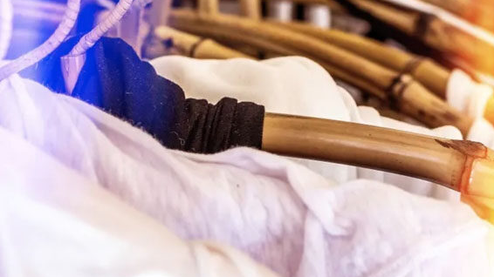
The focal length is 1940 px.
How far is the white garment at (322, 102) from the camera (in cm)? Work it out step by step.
Edges: (153, 61), (457, 199)
Real span ≈ 16.9 cm
Span in the image = sqrt((457 - 153)^2 + (199 - 61)^2) = 334 px
Distance = focal length * real span / span in the image = 1940 * 16.9 / 334 = 98.2 cm
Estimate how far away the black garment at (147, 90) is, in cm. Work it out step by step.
Edges: (54, 51), (259, 148)
Real span ≈ 11.0 cm
Span in the image = sqrt((259 - 54)^2 + (148 - 51)^2) = 227 px
Distance = focal length * real span / span in the image = 1940 * 11.0 / 227 = 94.0 cm
